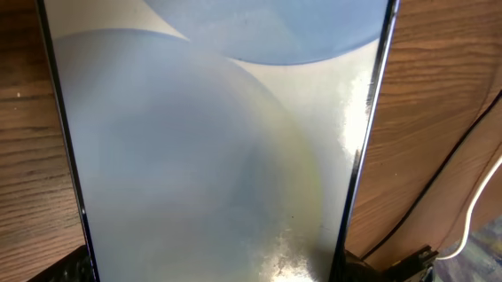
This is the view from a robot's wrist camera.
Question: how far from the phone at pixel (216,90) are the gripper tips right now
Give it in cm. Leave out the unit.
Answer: 5.8

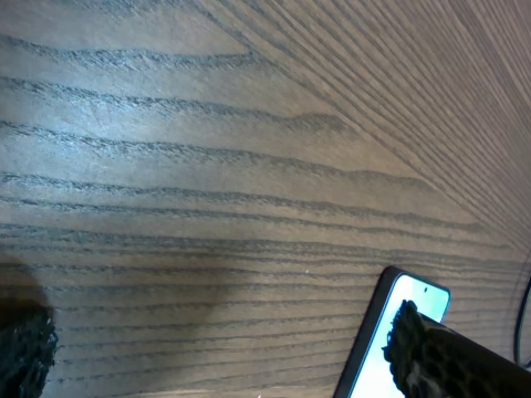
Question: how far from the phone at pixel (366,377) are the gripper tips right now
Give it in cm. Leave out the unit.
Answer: 13.6

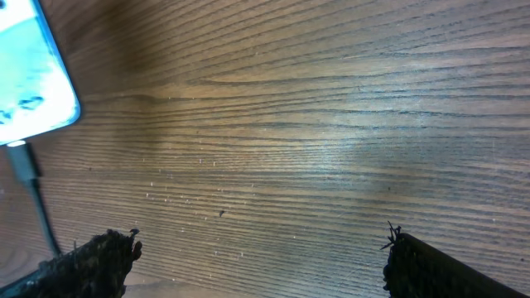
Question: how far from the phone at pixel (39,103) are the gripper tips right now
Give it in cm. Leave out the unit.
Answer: 14.2

